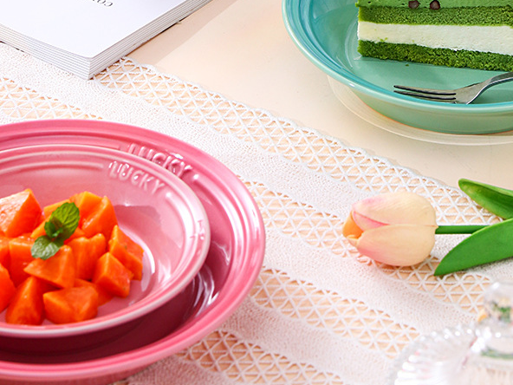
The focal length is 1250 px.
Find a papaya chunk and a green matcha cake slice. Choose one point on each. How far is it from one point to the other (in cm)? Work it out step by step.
Papaya chunk: at (126, 251), depth ~ 56.2 cm
Green matcha cake slice: at (457, 9), depth ~ 74.7 cm
Gap in the image plane ~ 20.1 cm
Depth gap = 74.7 - 56.2 = 18.5 cm
Distance = sqrt(gap in the image plane**2 + depth gap**2) = sqrt(20.1**2 + 18.5**2) = 27.3 cm
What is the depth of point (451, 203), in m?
0.639
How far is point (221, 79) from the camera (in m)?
0.708
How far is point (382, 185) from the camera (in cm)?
64.7
